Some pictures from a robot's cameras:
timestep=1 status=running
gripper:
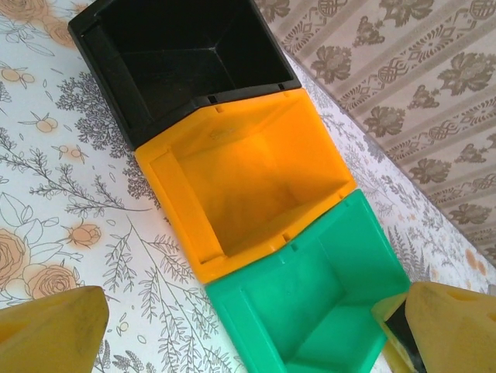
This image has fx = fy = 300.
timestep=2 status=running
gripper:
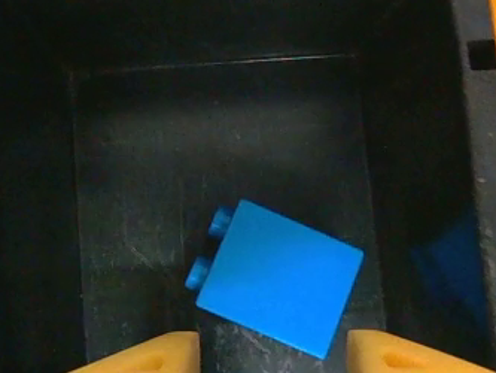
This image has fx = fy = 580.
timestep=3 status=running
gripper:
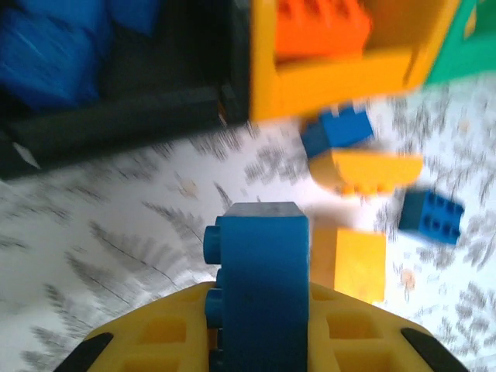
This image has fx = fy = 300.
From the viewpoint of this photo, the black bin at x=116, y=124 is 5 in away.
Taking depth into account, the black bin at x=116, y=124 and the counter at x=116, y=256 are 3 in apart.
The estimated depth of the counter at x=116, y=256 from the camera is 7 in.
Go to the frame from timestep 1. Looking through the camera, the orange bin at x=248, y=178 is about 13 in away.
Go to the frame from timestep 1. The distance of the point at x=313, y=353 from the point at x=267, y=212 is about 6 in.
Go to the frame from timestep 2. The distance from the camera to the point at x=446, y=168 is 5 in.
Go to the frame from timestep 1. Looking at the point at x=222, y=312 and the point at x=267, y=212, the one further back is the point at x=267, y=212.
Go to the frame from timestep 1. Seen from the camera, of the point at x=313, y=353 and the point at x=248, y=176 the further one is the point at x=248, y=176.
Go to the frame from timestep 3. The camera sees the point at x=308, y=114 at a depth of 8 in.
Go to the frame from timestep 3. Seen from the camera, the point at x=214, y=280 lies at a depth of 7 in.
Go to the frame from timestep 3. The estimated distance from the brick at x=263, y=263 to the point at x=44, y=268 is 6 in.
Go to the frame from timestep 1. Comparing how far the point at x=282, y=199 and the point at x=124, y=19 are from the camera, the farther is the point at x=282, y=199.
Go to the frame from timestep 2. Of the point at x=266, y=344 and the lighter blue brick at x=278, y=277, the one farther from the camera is the point at x=266, y=344.
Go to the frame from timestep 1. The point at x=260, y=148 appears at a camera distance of 14 in.
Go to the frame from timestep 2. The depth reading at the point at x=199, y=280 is 6 in.
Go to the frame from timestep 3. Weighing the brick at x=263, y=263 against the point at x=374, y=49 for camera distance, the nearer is the brick at x=263, y=263.
